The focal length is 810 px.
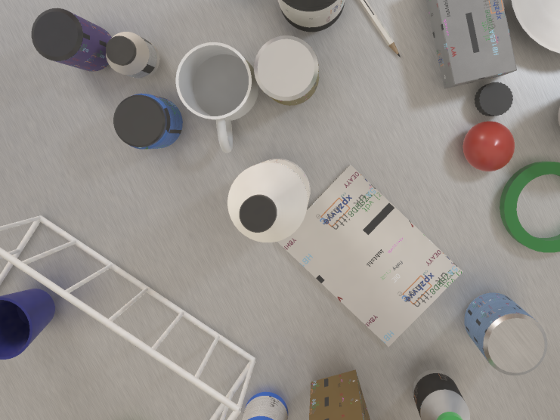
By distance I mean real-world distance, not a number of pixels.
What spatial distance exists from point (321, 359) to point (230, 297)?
0.133 metres

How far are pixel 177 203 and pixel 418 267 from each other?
293 mm

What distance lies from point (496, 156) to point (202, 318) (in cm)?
39.0

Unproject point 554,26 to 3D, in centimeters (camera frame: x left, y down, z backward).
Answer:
(-31.1, -20.9, -91.4)

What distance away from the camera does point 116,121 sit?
0.853 metres

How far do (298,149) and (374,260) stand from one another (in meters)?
0.157

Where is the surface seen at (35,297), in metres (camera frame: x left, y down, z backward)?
(0.282, 0.101, -0.932)

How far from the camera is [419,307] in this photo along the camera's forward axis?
0.944 meters

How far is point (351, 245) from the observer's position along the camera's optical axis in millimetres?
942

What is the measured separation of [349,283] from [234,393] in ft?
0.633

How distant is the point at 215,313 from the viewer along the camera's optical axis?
969 mm

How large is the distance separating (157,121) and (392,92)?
0.276 metres

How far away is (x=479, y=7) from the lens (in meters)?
0.851

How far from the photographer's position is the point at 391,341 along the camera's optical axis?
950 millimetres

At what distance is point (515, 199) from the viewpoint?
0.914 metres

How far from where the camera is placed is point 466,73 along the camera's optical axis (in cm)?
85.7

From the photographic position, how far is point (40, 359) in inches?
38.80

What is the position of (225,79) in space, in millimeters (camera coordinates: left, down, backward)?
(63, -152, -940)
